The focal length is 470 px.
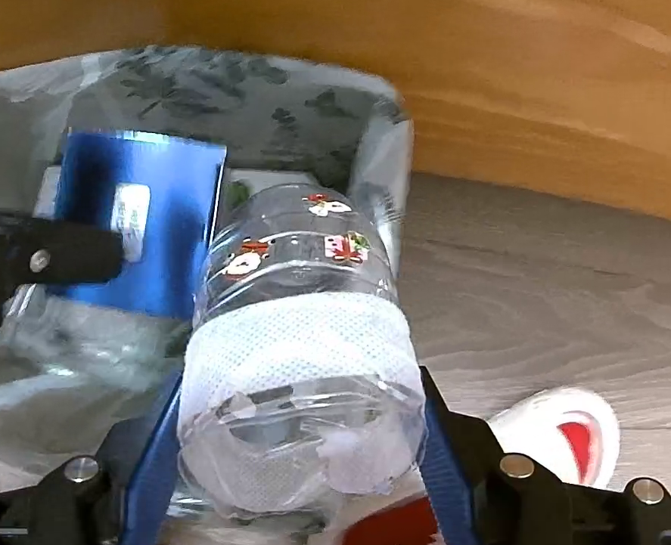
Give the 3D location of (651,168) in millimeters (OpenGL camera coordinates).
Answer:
(193, 60, -231)

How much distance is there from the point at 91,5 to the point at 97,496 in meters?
0.173

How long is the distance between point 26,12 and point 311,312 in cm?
17.5

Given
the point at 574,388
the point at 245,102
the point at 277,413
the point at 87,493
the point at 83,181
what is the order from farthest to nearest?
the point at 574,388, the point at 245,102, the point at 83,181, the point at 277,413, the point at 87,493

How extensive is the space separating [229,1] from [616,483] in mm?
470

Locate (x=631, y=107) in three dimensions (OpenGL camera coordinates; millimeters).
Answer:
(137, 74, -173)

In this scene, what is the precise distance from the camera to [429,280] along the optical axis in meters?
0.371

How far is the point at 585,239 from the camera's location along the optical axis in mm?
379

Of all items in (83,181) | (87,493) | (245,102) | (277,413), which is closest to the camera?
(87,493)

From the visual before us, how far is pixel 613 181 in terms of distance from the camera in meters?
0.261

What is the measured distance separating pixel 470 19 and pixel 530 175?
0.161 metres

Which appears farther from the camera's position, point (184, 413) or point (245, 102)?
point (245, 102)

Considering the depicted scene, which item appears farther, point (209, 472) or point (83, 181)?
point (83, 181)

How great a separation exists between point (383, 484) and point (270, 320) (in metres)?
0.048

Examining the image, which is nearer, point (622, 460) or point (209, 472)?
point (209, 472)

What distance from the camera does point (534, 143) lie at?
233 mm

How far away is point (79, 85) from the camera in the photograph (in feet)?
0.612

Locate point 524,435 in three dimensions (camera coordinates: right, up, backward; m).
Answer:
(0.141, -0.121, -0.311)

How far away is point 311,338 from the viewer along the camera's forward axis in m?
0.098

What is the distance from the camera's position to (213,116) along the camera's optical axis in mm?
221

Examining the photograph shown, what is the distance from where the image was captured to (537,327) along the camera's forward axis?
36.8 cm

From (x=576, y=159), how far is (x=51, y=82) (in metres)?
0.285

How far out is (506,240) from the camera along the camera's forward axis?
1.238 feet
